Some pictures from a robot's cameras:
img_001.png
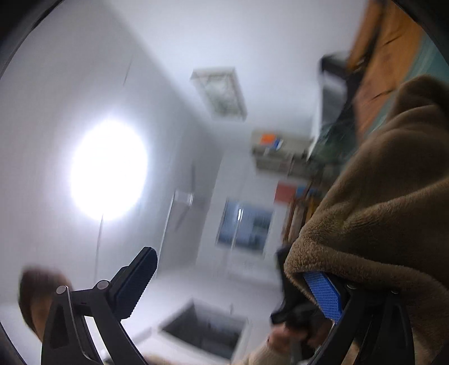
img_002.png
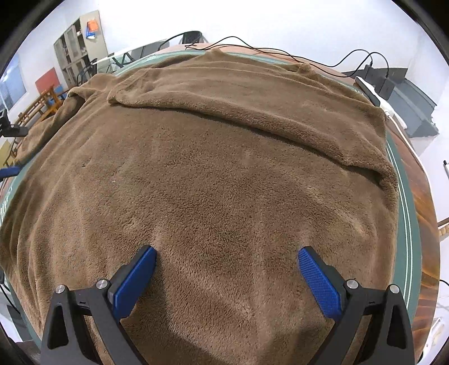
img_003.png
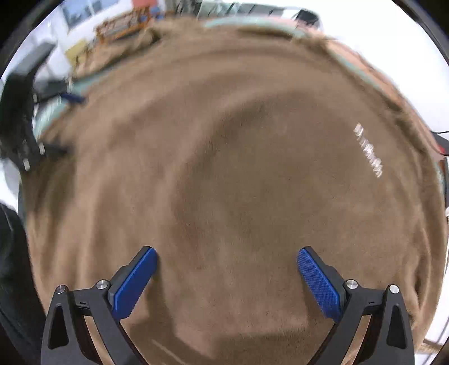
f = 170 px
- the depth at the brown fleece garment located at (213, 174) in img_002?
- 0.5 ft
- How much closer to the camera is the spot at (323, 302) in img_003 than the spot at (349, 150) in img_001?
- 6.5 ft
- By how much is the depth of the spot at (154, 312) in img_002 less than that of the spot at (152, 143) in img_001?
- 7.7 ft
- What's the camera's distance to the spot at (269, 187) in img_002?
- 0.4 ft
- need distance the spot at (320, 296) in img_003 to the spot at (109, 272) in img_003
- 0.6 ft
